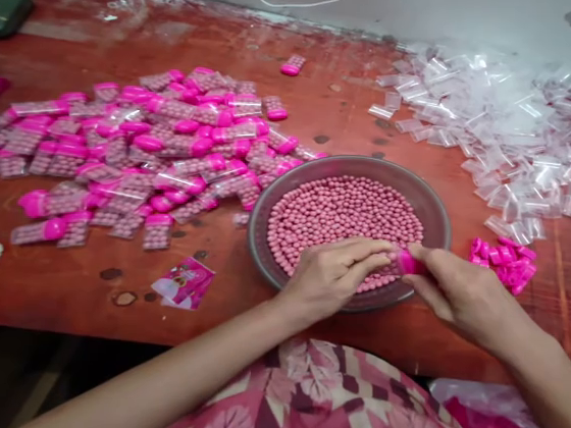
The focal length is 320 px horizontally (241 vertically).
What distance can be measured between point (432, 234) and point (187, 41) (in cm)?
76.1

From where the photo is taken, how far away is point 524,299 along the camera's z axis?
53.7 cm

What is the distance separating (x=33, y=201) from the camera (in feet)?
1.981

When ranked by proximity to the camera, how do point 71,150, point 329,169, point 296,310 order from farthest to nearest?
point 71,150
point 329,169
point 296,310

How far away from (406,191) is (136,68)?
0.663 meters

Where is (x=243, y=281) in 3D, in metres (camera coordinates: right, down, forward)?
(-0.058, 0.139, 0.595)

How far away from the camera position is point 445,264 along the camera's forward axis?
0.852ft

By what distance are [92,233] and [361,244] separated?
1.555 ft

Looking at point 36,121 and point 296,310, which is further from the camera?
point 36,121

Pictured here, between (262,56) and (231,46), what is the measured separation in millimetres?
78

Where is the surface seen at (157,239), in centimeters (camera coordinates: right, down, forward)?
(-19.3, 4.5, 60.1)

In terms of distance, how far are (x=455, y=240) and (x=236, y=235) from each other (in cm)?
39.4

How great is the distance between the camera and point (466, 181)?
0.592 metres

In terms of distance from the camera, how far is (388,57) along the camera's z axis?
0.670 m

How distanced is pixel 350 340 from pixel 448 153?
0.485 metres

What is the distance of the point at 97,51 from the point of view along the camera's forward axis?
71.4cm

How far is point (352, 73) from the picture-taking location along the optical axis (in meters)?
0.662

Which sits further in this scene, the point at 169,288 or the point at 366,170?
the point at 169,288

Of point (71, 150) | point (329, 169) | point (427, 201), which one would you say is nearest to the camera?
point (427, 201)

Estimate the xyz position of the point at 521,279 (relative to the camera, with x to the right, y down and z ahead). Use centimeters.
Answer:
(41.2, 16.1, 52.3)

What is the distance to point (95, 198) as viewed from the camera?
1.937 feet

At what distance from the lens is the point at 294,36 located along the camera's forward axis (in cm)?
70.2

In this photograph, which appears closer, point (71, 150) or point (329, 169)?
point (329, 169)
